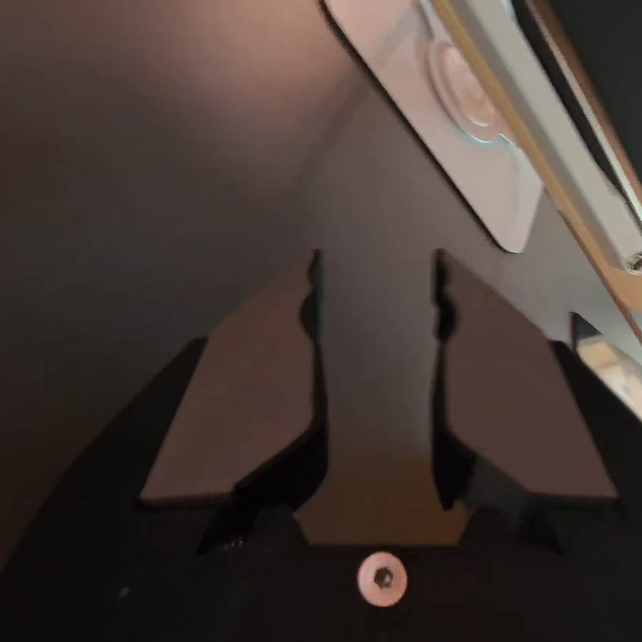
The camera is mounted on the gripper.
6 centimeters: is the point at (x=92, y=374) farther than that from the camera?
Yes
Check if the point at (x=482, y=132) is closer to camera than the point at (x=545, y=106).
No
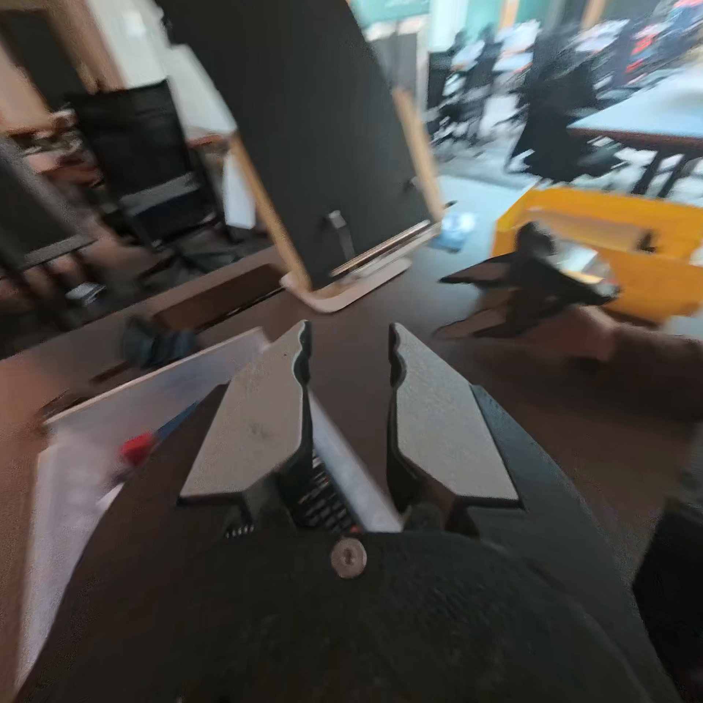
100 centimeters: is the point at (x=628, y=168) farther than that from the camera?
Yes
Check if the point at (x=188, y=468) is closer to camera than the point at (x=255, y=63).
Yes
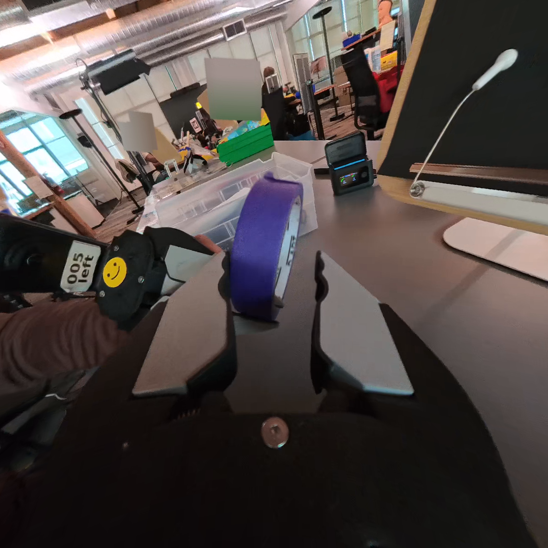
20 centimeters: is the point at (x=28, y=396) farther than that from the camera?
Yes
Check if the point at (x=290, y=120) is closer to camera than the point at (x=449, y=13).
No
